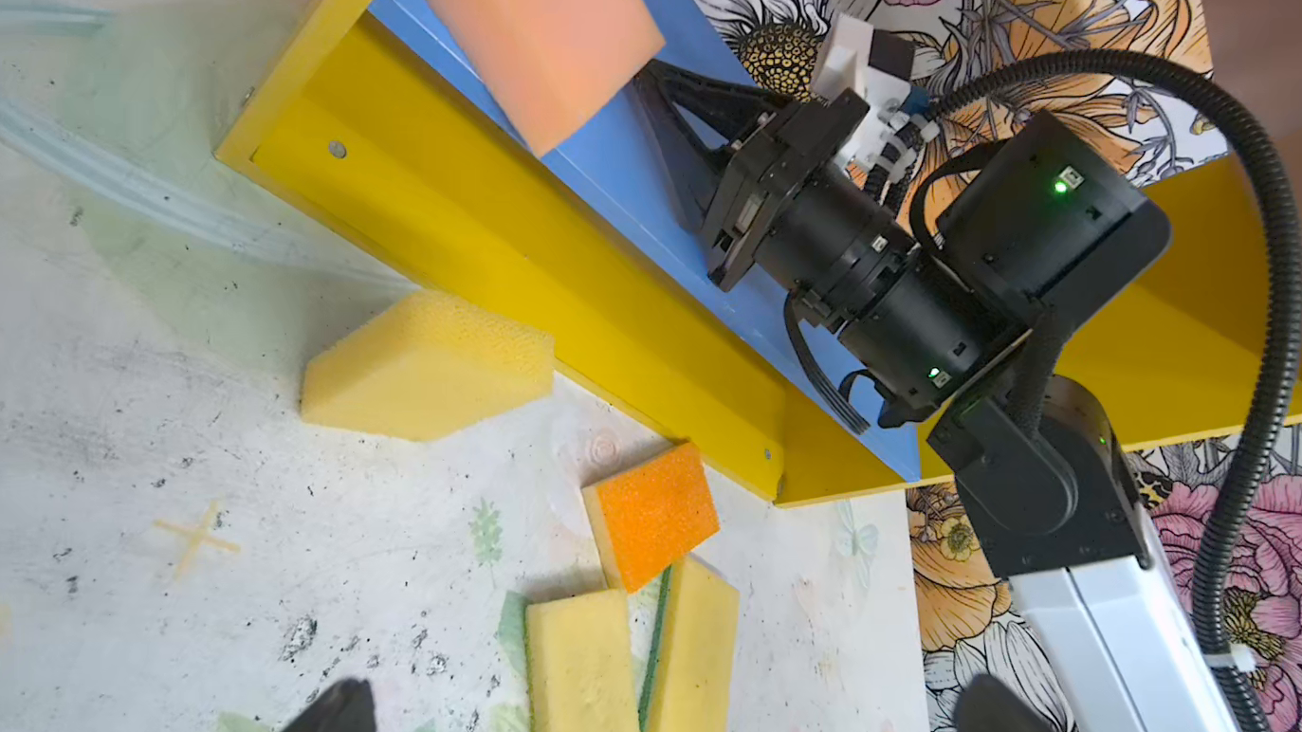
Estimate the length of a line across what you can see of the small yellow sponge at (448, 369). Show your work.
Actual span ≈ 10.0 cm
Opposite edges: (327, 350), (551, 385)
Span in pixels = √((551 - 327)² + (385 - 350)²) = 227 px
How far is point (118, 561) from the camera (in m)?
0.244
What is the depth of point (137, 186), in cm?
28.0
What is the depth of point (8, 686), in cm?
21.5
